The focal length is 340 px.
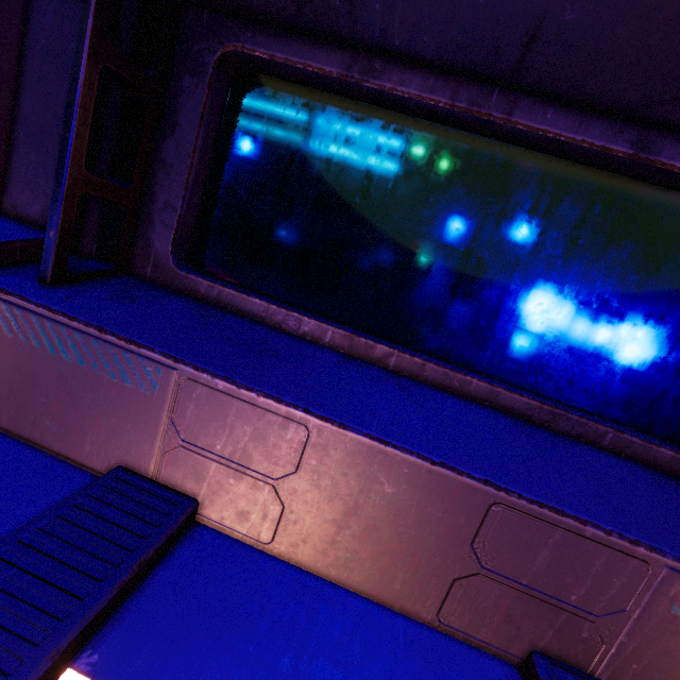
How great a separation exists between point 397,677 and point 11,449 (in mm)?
1823

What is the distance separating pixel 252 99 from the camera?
1874 mm

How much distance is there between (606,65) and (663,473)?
179cm

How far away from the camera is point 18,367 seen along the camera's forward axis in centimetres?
153

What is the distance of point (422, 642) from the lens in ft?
4.24

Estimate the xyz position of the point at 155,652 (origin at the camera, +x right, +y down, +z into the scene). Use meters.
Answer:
(-0.54, 0.92, 1.00)

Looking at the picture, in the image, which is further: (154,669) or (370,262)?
(370,262)

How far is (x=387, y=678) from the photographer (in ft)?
3.72

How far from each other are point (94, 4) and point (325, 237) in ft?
4.32

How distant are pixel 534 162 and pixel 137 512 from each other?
7.75ft

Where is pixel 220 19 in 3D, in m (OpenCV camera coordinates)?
(-0.59, -1.58, 1.67)

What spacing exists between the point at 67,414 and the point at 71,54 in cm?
178

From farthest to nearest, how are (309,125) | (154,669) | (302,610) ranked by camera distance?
(309,125) → (302,610) → (154,669)

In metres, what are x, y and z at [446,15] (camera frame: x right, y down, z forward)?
(0.41, -1.25, 1.31)

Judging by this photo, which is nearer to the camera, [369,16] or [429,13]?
[429,13]

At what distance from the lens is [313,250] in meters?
1.94

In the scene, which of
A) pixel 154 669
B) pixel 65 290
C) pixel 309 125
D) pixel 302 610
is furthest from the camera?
pixel 309 125

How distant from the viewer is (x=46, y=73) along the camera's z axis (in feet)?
5.71

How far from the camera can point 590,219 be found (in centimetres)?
168

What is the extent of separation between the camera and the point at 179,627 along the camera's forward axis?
1.08 m

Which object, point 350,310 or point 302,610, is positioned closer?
point 302,610

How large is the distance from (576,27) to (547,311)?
45.1 inches

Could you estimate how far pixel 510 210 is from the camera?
68.4 inches
